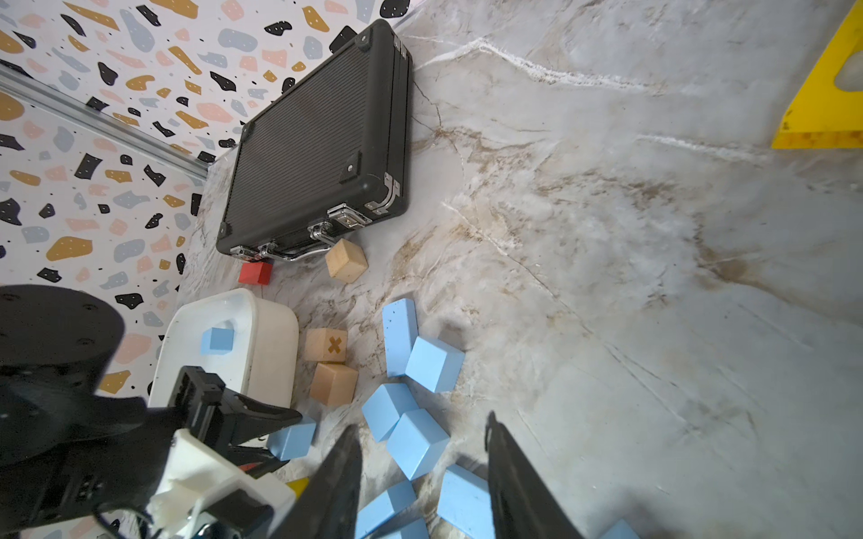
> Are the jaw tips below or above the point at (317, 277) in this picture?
below
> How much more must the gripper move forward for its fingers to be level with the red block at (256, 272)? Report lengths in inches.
12.8
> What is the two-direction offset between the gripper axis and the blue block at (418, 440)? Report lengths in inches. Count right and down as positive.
(-0.2, 4.4)
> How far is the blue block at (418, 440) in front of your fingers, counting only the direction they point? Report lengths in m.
0.080
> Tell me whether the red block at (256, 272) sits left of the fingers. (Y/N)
Y
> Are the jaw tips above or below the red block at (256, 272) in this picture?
below
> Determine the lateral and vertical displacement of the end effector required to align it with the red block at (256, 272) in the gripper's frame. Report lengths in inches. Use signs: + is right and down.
(-9.7, 4.5)
